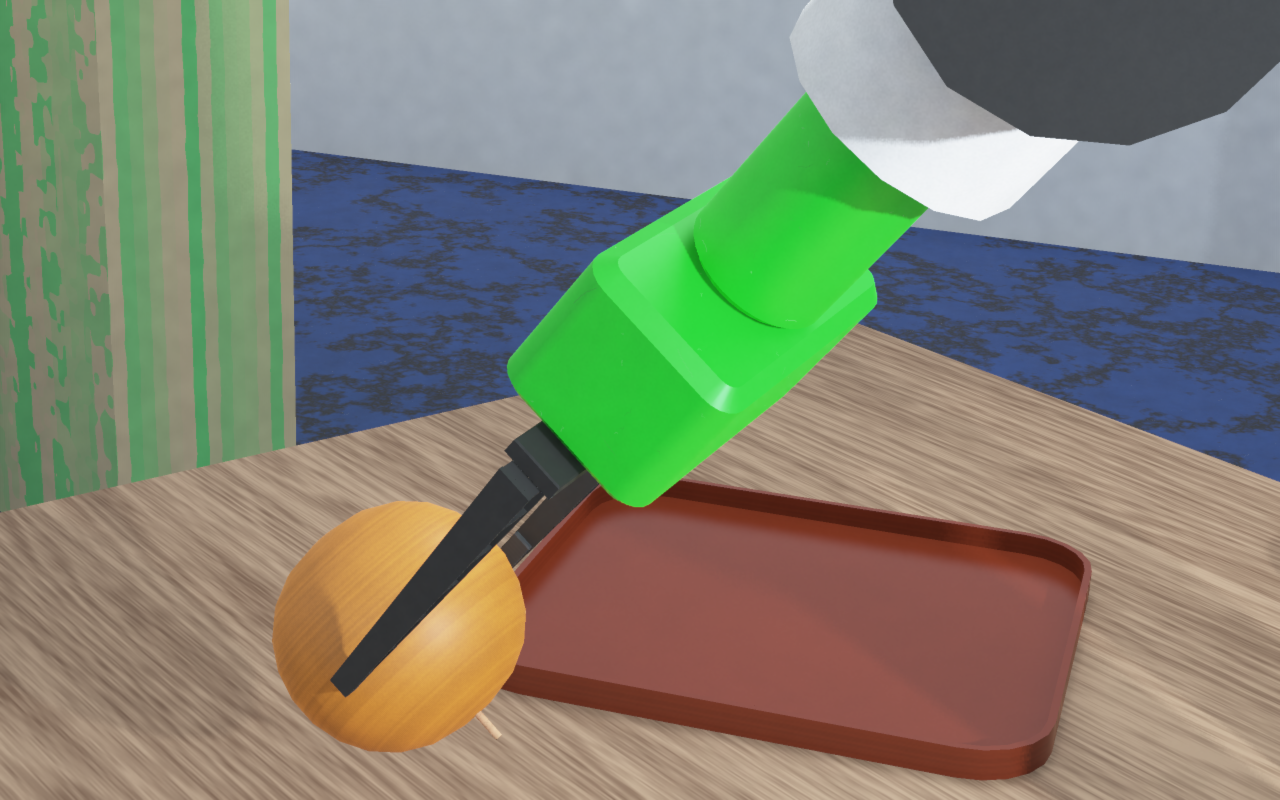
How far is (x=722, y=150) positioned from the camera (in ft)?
13.27

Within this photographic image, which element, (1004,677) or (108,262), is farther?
(108,262)

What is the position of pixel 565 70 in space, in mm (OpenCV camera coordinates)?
(-152, -671, 4097)

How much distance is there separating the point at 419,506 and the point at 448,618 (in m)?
0.04

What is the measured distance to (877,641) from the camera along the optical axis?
32.76 inches

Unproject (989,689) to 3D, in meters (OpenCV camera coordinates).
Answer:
(0.139, 0.115, 0.797)

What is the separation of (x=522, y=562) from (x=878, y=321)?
256.0 cm

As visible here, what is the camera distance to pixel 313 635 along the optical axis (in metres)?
0.61

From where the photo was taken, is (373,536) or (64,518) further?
(64,518)

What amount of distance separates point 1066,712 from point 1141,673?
0.05 metres

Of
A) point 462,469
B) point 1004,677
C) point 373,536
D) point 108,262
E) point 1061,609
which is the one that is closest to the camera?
point 373,536

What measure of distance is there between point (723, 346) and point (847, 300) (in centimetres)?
5.8

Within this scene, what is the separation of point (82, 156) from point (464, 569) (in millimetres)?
1666

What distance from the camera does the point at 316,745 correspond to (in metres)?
0.74

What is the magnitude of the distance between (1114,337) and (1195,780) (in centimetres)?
268.6

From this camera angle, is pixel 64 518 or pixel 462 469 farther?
pixel 462 469

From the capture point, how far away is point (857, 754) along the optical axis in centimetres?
74.7

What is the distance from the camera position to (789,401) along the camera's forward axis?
3.640ft

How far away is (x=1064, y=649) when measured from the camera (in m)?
0.83

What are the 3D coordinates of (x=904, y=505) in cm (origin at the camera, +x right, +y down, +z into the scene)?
(12.9, 5.1, 97.8)

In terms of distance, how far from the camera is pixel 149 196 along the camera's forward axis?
6.898ft

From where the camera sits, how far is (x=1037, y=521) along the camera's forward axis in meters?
0.97

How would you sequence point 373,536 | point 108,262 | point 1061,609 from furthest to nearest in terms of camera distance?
point 108,262 > point 1061,609 > point 373,536
